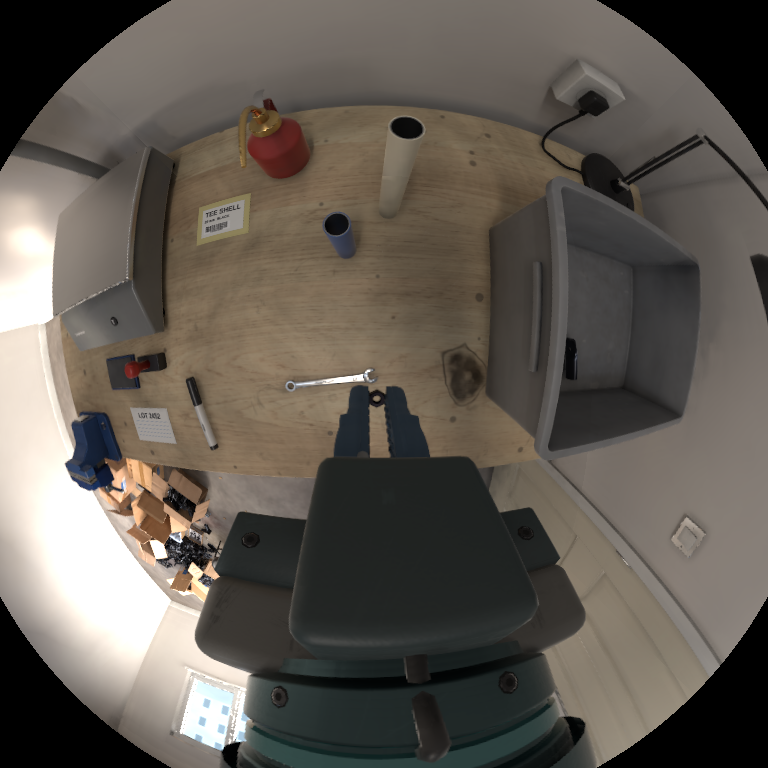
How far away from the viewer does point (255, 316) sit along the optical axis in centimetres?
35.5

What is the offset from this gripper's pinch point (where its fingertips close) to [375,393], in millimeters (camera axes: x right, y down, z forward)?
(-1, -3, -3)

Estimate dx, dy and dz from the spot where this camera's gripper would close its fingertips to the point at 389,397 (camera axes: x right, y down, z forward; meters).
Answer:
(0.008, -0.001, -0.019)

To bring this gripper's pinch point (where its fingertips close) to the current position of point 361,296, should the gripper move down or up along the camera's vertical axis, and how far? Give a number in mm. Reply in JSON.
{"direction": "up", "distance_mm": 132}

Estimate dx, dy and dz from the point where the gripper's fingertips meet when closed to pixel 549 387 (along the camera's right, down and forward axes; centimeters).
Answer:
(16.4, -0.5, 5.3)

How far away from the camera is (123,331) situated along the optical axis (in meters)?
0.29

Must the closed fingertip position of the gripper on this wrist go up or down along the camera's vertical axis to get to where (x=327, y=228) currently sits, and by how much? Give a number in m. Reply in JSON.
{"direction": "up", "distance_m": 0.171}

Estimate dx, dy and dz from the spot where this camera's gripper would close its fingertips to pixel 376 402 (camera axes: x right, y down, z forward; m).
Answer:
(0.000, 0.003, 0.001)

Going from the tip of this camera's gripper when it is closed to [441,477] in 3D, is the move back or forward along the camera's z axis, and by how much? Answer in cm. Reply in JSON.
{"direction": "back", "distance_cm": 12.4}

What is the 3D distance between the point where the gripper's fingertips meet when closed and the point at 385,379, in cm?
22.6

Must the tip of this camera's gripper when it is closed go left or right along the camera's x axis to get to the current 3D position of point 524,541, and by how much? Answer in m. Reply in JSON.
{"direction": "right", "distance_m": 0.039}

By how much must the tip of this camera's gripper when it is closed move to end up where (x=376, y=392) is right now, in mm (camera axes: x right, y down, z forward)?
(0, -3, -3)

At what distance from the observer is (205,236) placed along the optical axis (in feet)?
1.01

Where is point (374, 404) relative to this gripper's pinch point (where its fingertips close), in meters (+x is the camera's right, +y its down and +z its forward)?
(-0.001, 0.004, -0.001)

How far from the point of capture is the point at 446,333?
1.244 feet

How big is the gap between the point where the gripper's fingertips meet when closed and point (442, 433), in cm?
28.6

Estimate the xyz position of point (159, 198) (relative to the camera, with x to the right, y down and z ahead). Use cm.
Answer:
(-37.3, -30.8, 24.6)
